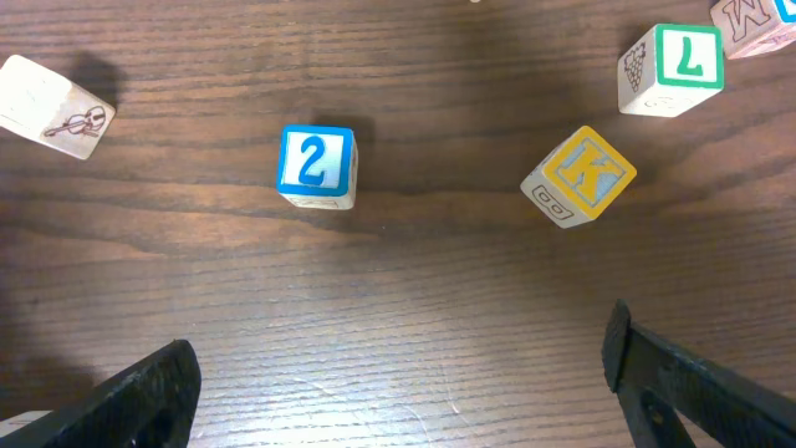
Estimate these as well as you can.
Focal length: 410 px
If paper is unrolled rightward across the image from beyond both, which of the cube at (316, 176) or the block at (578, 179) vanishes under it second?
(a) the cube (b) the block
Answer: b
In a horizontally flipped copy of this photo, which side of the block at (578, 179) would the cube at (316, 176) be on: left or right?
(a) left (b) right
Answer: b
